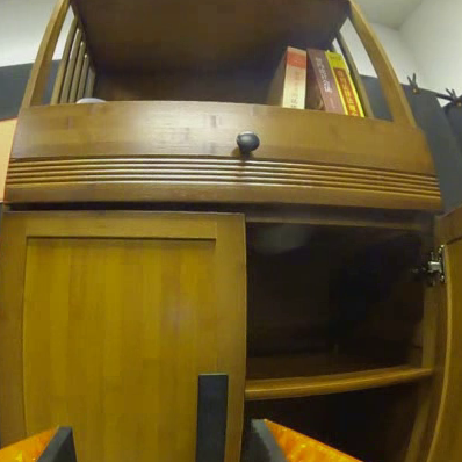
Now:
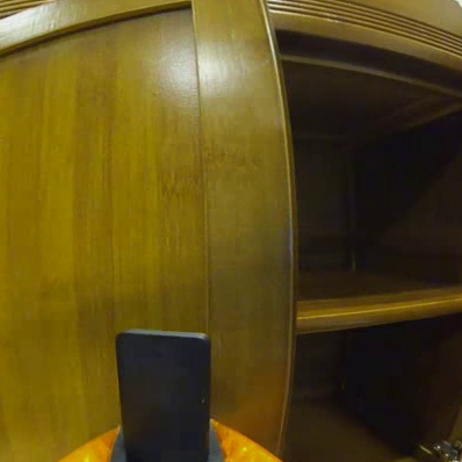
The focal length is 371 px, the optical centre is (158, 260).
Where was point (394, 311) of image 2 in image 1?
[335, 385]
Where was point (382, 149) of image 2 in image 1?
[358, 255]
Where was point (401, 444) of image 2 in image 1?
out of view
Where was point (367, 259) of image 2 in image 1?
[345, 341]
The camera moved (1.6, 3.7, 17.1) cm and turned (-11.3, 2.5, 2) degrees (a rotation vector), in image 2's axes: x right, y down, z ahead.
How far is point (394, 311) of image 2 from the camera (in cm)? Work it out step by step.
In image 1: (335, 385)
Lens distortion: too large to triangulate
Depth by eye ≈ 23.8 cm
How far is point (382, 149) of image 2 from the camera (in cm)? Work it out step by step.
In image 1: (358, 255)
Lens distortion: too large to triangulate
Depth by eye ≈ 44.7 cm
